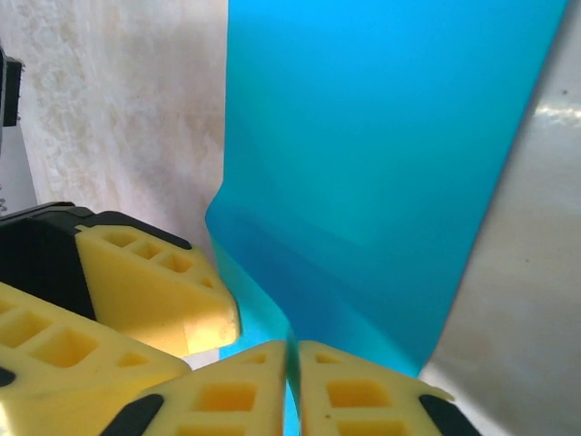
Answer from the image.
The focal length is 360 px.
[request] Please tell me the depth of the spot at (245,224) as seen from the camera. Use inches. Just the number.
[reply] 5.3
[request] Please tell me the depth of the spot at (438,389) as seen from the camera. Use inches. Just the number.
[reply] 2.6
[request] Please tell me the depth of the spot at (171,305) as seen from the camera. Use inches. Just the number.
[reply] 4.4
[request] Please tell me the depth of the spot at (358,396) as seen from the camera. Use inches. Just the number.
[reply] 2.8
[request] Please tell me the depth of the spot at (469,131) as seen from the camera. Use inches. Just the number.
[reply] 2.8
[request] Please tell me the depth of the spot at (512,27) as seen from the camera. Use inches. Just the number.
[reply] 2.5
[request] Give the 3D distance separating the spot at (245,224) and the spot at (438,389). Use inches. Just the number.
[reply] 3.4
